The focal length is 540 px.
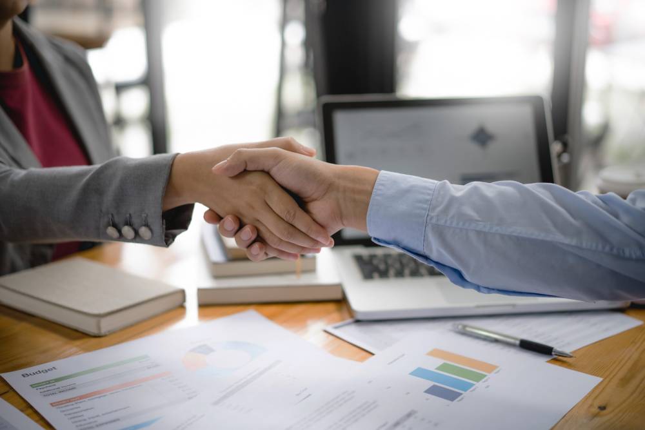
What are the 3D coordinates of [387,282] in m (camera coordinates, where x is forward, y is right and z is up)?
(1.05, 0.13, -0.13)

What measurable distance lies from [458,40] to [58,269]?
166 cm

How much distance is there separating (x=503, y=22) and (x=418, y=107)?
0.96 metres

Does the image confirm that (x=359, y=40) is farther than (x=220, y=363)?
Yes

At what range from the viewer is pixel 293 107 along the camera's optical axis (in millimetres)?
3273

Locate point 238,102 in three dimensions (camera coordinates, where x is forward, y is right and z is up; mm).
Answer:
(2971, -464, 622)

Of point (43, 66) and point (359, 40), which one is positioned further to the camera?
point (359, 40)

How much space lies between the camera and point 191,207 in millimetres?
1041

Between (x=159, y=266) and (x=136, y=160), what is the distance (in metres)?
0.33

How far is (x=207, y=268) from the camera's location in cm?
111

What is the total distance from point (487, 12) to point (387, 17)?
0.38 m

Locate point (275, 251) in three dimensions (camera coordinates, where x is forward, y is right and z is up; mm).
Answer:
(1035, -91, -71)

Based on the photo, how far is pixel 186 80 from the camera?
108 inches

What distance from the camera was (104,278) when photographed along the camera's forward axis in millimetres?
1026

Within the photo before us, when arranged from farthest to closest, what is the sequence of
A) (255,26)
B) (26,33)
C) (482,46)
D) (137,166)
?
1. (255,26)
2. (482,46)
3. (26,33)
4. (137,166)

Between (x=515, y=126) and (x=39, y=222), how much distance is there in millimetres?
1078

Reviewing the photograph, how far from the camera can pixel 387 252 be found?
3.91 feet

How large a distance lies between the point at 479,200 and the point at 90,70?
1307mm

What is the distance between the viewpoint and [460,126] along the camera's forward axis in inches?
51.6

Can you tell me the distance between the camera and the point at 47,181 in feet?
3.20

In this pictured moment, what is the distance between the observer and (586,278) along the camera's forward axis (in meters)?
0.78

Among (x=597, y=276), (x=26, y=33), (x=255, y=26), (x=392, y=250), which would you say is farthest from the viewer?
(x=255, y=26)

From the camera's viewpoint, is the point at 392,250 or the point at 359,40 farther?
the point at 359,40
